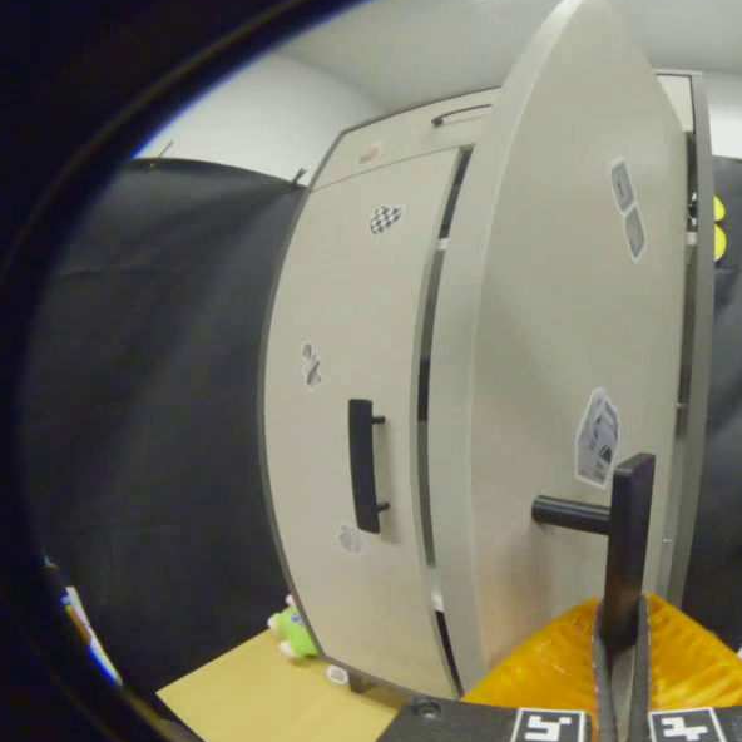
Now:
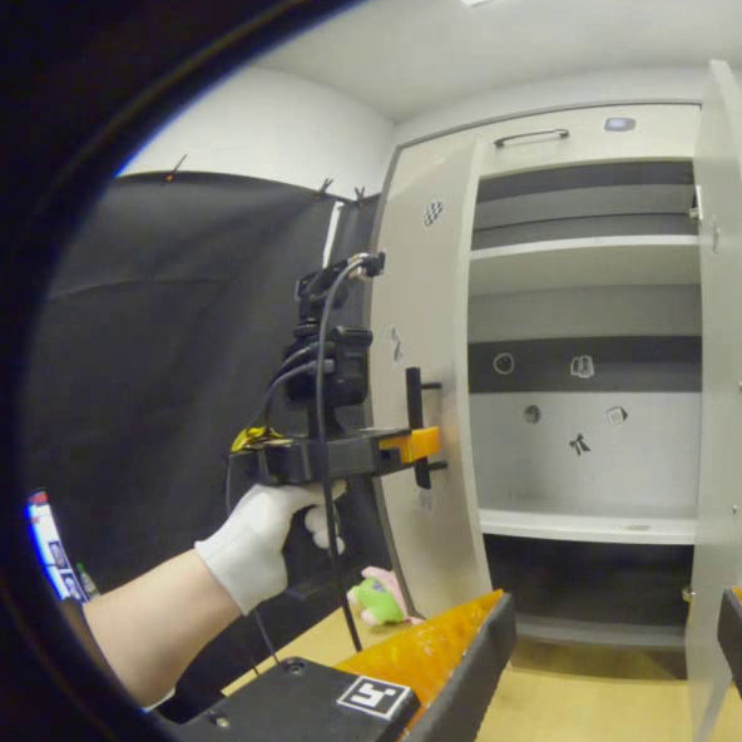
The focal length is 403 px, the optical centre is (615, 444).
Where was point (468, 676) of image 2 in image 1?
on the gripper
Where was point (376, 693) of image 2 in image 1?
on the gripper
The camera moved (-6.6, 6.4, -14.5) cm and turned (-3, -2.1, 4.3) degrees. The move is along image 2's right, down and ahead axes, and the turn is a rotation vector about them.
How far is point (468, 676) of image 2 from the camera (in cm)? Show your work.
In image 1: it moves with the camera, so can't triangulate
Depth ≈ 9.1 cm
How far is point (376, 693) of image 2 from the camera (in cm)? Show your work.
In image 1: it moves with the camera, so can't triangulate
Depth ≈ 6.3 cm
